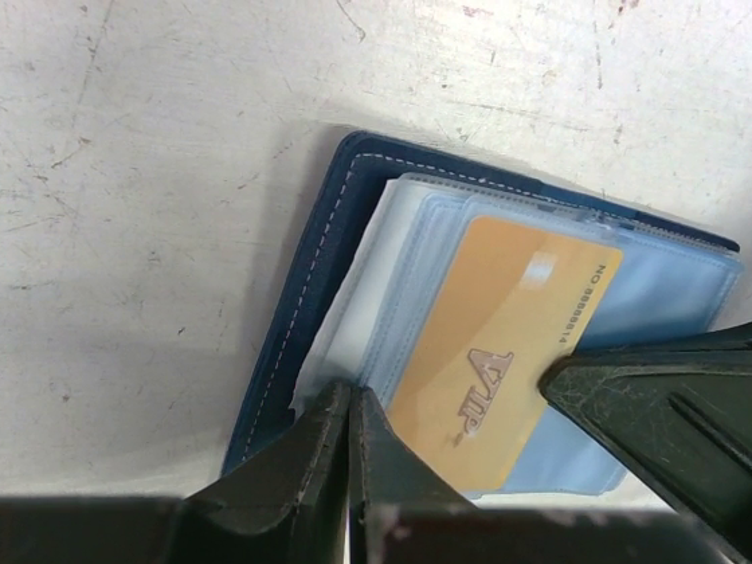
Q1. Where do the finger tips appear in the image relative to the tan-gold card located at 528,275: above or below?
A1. In the image, the finger tips are below the tan-gold card located at 528,275.

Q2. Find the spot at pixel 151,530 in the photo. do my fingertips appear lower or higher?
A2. In the photo, the fingertips appear higher than the spot at pixel 151,530.

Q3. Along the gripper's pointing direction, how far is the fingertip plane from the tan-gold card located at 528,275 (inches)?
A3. Close to 0.9 in.

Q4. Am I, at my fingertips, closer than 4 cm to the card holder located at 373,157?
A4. Nope

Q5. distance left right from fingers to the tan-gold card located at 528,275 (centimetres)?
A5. My estimate is 4.5 cm right.

